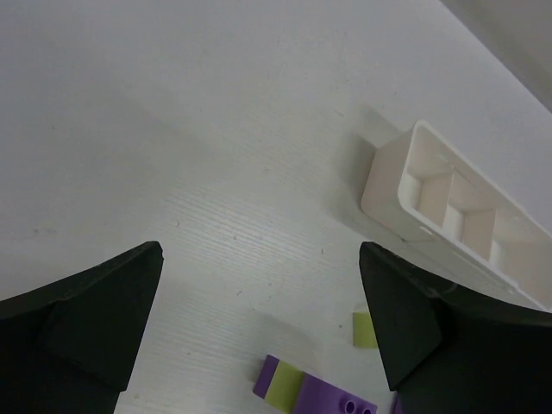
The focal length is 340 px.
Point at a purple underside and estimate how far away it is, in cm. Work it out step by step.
Pixel: (271, 362)
Edge pixels: (258, 395), (273, 357)
Apparent span = √((273 - 258)² + (395 - 357)²) = 41 px
Actual span ≈ 3.0 cm
Distance = focal length · actual span / apparent span = 340 · 3.0 / 41 = 24.9 cm
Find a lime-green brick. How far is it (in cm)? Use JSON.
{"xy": [286, 381], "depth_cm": 24.5}
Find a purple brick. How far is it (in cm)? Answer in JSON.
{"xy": [319, 397], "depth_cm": 21.8}
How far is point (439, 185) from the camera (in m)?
0.376
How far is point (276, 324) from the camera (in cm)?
28.7
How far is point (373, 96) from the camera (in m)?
0.387
